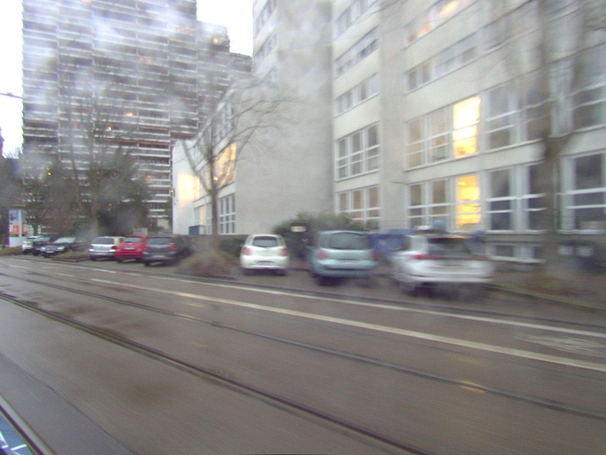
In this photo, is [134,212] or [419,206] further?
[134,212]

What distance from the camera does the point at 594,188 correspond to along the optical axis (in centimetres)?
1420

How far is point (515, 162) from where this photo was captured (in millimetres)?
16831

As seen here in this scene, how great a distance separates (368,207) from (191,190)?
25.2 m

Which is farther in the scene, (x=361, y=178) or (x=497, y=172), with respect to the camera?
(x=361, y=178)

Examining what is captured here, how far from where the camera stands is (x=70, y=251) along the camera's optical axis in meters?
22.4

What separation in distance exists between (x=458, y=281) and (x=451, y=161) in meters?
13.5

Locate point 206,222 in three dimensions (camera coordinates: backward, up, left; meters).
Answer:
(-35.94, 0.46, 9.28)

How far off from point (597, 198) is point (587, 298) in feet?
26.3

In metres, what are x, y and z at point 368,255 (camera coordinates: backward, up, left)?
(-10.44, -0.75, -1.78)

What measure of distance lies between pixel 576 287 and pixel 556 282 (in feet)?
1.24

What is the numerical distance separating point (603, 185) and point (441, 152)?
24.2 ft

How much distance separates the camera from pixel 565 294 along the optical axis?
8475mm

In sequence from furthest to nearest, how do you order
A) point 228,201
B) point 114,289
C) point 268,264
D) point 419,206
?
point 228,201
point 419,206
point 268,264
point 114,289

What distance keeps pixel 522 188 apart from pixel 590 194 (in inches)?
104

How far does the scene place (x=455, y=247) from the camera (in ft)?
27.2

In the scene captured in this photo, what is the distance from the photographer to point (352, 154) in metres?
25.6

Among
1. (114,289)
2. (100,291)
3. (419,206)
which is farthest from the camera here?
(419,206)

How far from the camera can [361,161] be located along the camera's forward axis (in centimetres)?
2457

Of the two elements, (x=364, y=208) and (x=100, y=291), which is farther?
(x=364, y=208)

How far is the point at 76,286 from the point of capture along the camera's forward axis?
11.2m

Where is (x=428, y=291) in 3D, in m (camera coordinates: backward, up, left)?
(-8.51, -1.38, -2.79)

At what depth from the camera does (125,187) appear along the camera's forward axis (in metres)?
29.7
